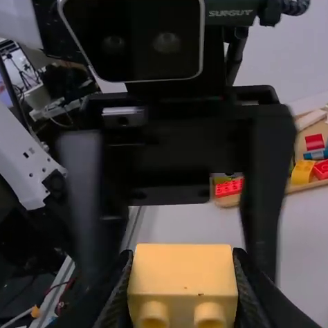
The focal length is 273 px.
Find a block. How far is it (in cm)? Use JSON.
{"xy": [183, 276], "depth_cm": 7.8}
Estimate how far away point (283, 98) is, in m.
0.78
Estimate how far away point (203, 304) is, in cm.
7.5
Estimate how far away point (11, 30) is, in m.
0.21
